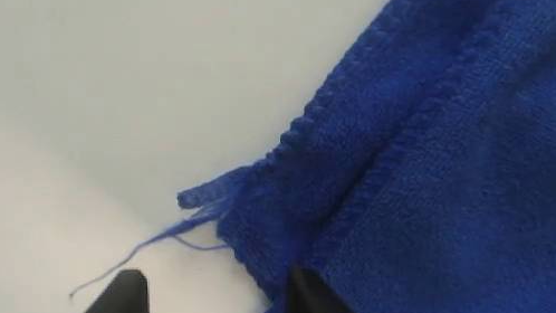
1. Side offset from my fingertips to the towel at pixel 434,199?
5.6 centimetres right
2. Tell me the up/down offset of the towel at pixel 434,199 relative to the end effector's line of sight in the wrist image.
1.3 centimetres up
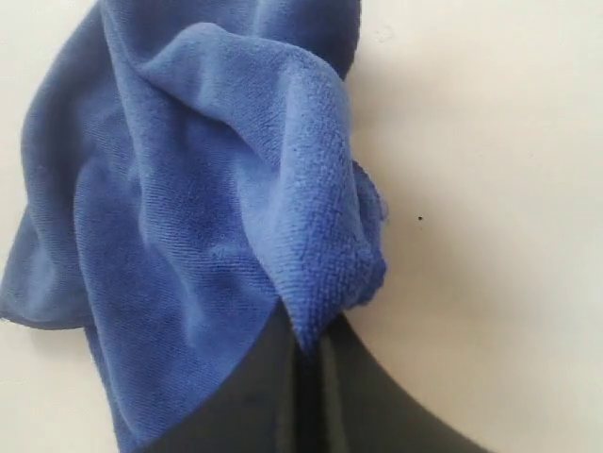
3. Side offset from my fingertips to the towel at pixel 189,217?
4.3 centimetres left
4. Tell me the up/down offset of the towel at pixel 189,217 relative to the end effector's line of sight in the wrist image.
0.6 centimetres up
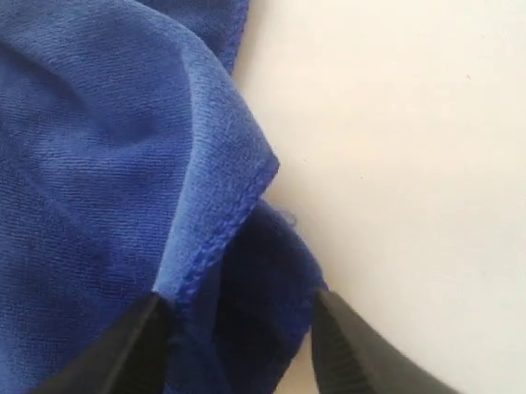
5. Side offset from my fingertips to the towel at pixel 75,167?
5.5 centimetres left
6. Tell me the up/down offset of the towel at pixel 75,167 relative to the end effector's line of sight in the wrist image.
2.8 centimetres up
